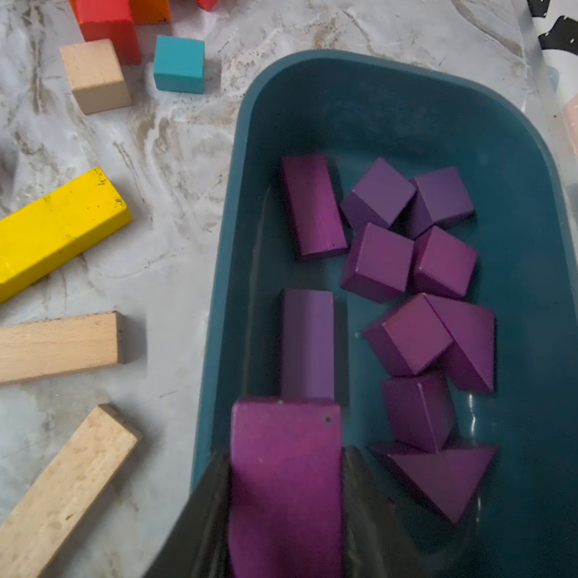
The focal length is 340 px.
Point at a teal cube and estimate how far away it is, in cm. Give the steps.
Pixel: (180, 53)
Endpoints: (154, 62), (203, 66)
Size in the image = √((203 - 154)² + (66 - 62)²) = 49 px
Physical size ≈ 2.9 cm
Distance = focal length × physical size / size in the image = 340 × 2.9 / 49 = 20.1 cm
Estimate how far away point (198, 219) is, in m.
0.203
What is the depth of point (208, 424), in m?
0.115
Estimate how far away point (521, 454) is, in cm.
16.5
